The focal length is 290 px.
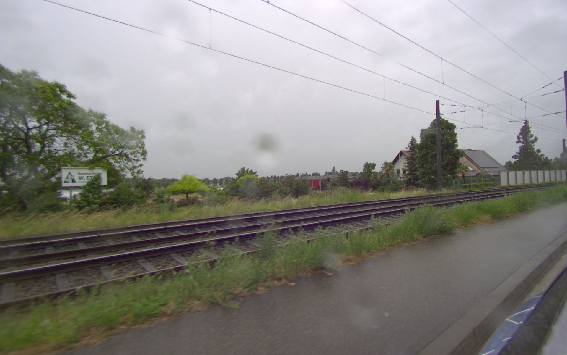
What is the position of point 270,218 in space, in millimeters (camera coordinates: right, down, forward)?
(-385, 1764, 12062)

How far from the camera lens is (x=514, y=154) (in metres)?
65.3

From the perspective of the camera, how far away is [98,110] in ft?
70.8

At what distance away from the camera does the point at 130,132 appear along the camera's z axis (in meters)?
22.7

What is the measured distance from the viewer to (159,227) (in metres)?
10.0

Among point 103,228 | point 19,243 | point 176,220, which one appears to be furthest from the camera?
point 176,220

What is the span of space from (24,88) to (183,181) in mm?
10993

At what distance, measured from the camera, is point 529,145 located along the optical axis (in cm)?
6374

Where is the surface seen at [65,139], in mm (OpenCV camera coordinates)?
(-15975, -2471, 21851)

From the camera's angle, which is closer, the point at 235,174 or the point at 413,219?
the point at 413,219

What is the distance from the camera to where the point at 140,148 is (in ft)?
80.3

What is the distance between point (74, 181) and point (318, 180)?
56600 millimetres

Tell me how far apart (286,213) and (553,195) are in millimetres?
13462

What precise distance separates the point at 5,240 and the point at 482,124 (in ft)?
104

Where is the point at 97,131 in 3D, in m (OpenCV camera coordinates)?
(-13.38, -3.02, 21.57)

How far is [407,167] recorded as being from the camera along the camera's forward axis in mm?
54108

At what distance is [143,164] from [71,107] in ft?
20.6

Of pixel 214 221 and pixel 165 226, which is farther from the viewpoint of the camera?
pixel 214 221

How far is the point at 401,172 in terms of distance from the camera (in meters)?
47.5

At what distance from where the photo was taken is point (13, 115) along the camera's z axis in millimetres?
18265

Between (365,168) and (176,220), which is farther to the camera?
(365,168)

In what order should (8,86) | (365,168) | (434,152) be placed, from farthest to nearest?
(365,168) > (434,152) > (8,86)

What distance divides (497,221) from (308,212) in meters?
7.13
